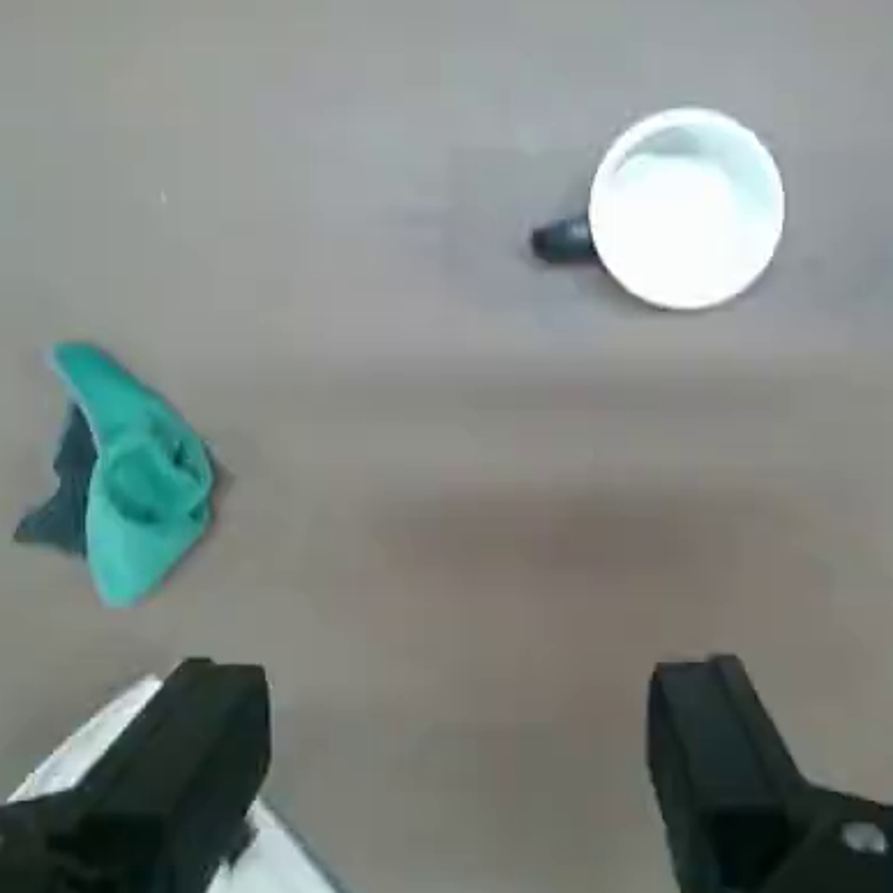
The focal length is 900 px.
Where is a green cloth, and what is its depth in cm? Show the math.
Location: (148, 513)
Edges: (90, 475), (206, 454)
Apparent size = sqrt((206 - 90)^2 + (475 - 454)^2) = 118 px
Actual size ≈ 6.4 cm
Depth = focal length * actual size / apparent size = 900 * 6.4 / 118 = 48.8 cm
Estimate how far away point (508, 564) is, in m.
0.557
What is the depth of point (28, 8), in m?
0.507
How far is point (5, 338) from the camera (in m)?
0.539
